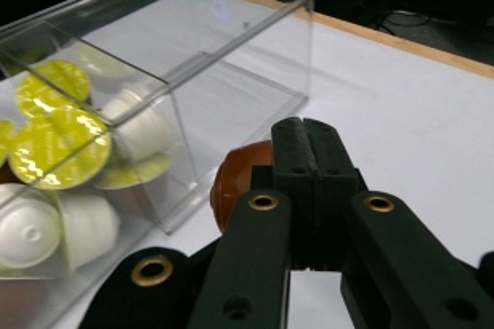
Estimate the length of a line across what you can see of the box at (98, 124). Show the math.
Physical size ≈ 18.9 cm
Endpoints: (21, 21), (177, 229)
Size in pixels = √((177 - 21)² + (229 - 21)²) = 260 px
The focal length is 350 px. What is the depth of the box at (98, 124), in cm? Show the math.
Distance from the camera = focal length × physical size / size in pixels = 350 × 18.9 / 260 = 25.4 cm
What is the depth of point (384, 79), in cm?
37.0
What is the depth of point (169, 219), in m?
0.253
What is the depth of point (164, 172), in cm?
22.0
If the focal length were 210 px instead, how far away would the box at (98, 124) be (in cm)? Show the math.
Distance from the camera = focal length × physical size / size in pixels = 210 × 18.9 / 260 = 15.3 cm
